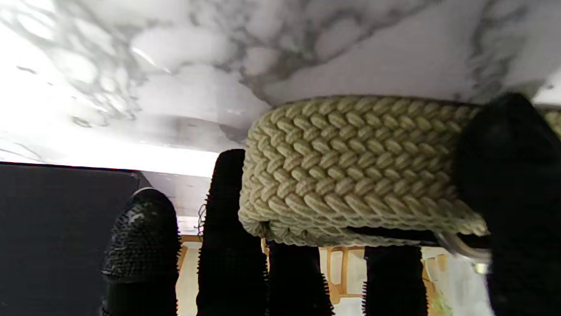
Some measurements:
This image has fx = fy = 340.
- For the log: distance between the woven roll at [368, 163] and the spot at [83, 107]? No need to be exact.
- roughly 8 centimeters
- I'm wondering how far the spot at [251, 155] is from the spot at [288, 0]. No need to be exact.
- 4 centimeters
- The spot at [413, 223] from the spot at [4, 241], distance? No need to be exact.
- Around 17 centimeters, point to point.
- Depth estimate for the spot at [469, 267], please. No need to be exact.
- Roughly 117 centimeters.
